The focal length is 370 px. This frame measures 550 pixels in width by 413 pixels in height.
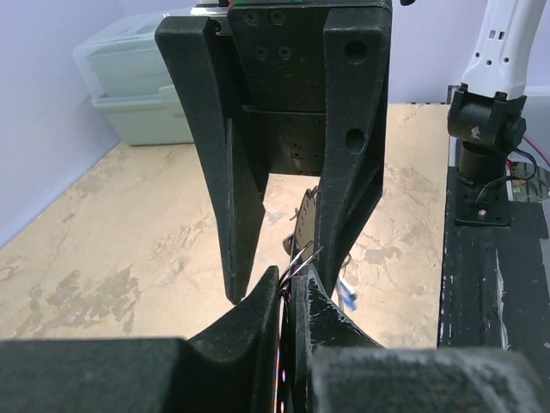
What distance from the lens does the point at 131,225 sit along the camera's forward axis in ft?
2.089

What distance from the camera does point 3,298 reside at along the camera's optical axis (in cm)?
57.8

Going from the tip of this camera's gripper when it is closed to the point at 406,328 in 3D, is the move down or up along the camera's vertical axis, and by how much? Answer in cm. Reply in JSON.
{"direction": "down", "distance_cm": 10.9}

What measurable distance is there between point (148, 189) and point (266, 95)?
0.590 m

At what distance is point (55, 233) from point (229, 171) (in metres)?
0.625

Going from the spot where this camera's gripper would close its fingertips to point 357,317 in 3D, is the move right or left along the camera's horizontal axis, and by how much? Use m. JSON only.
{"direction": "right", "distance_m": 0.088}

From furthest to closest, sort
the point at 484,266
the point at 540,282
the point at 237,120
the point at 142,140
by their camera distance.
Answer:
the point at 142,140
the point at 484,266
the point at 540,282
the point at 237,120

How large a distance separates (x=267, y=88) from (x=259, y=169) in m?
0.042

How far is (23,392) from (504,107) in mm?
479

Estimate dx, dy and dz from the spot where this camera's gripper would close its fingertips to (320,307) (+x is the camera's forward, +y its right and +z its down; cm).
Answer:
(-5.0, 0.5, 0.2)

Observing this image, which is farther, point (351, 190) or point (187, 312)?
point (187, 312)

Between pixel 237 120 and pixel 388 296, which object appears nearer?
pixel 237 120

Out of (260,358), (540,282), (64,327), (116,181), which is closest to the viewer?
(260,358)

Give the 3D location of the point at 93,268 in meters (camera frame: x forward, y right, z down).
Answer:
(0.584, -0.272, 0.093)

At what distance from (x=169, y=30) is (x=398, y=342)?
36.7cm

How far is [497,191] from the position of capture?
0.487m

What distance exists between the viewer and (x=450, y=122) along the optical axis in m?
0.454

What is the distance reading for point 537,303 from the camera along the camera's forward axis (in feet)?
1.207

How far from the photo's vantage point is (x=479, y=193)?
1.580 feet

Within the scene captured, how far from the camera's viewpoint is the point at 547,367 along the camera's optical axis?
0.322m

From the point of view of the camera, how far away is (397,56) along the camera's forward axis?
0.735m

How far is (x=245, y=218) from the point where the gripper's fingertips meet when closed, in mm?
38

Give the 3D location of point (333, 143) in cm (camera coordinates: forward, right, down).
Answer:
(14.1, 2.3, -2.4)

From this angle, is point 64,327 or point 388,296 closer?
point 388,296

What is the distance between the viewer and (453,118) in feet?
1.474

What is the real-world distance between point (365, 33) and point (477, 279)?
15.21 inches

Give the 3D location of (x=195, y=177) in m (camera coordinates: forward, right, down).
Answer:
(0.699, -0.144, -0.053)
